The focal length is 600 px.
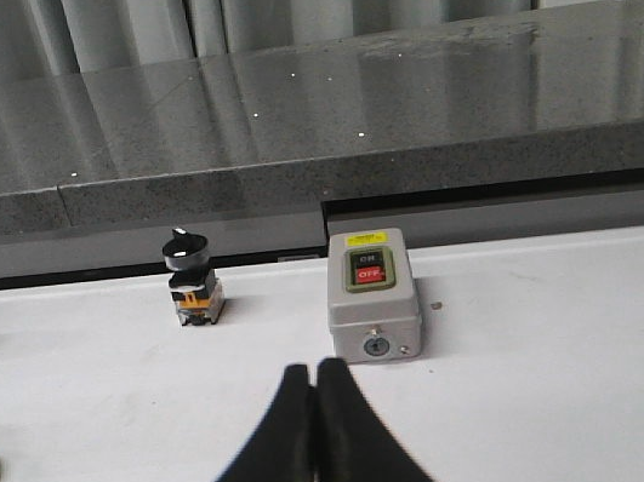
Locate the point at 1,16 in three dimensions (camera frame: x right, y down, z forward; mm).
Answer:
(-591, -415, 1102)

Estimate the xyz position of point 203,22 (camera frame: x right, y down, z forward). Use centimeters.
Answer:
(-21.0, -38.6, 105.7)

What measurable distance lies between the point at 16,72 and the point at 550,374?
3.739 feet

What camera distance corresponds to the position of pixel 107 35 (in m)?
1.101

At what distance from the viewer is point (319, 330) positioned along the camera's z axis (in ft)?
1.448

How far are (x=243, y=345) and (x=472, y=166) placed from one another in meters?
0.229

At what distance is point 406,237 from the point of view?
1.752ft

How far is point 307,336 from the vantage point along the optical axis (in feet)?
1.435

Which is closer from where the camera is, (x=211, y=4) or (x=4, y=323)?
(x=4, y=323)

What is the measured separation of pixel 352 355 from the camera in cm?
39.4

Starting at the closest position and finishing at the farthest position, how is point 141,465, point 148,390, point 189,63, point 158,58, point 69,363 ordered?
point 141,465 → point 148,390 → point 69,363 → point 189,63 → point 158,58

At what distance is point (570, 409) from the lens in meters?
0.340

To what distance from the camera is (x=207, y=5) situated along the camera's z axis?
104.2 centimetres

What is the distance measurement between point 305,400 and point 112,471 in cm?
29.8

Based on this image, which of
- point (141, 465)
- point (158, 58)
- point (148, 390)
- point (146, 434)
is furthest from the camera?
point (158, 58)

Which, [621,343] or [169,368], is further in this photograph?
[169,368]

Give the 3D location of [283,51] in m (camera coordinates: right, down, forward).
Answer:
(-0.065, -0.318, 1.004)

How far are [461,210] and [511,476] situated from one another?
0.261m

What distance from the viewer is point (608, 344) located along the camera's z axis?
0.384 meters

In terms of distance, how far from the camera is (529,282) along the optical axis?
45.8cm

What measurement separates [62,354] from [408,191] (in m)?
0.302

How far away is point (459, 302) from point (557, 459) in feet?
0.499

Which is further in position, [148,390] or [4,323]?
[4,323]
